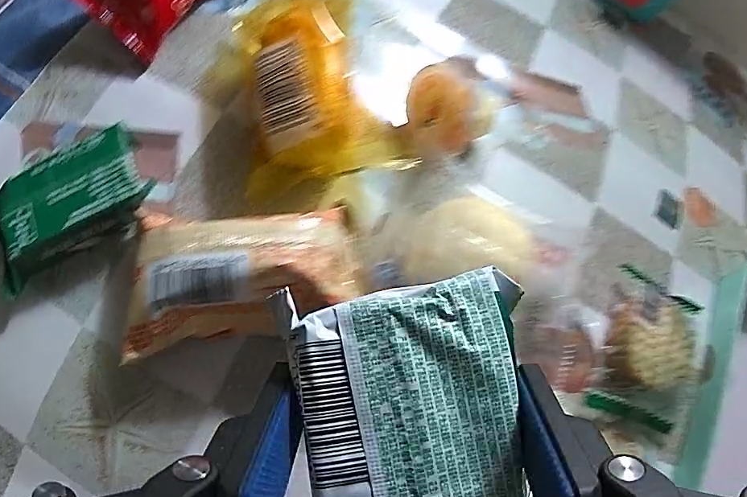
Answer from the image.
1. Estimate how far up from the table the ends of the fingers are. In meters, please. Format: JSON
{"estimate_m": 0.074}
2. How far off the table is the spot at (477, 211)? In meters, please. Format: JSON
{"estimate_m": 0.033}
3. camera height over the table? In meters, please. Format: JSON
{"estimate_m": 0.204}
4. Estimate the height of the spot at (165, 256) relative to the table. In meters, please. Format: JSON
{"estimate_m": 0.036}
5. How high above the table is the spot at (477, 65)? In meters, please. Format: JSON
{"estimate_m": 0.000}
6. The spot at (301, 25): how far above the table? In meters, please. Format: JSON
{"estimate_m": 0.042}
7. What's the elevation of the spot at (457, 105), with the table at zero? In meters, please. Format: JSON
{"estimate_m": 0.035}
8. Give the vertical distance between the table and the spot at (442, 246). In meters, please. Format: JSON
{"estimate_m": 0.032}
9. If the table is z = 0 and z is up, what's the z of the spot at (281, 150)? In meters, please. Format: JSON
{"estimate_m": 0.027}
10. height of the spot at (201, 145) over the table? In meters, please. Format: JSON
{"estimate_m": 0.000}
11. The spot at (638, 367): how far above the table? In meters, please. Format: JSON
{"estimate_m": 0.018}
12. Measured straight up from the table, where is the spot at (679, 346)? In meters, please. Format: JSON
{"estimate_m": 0.020}
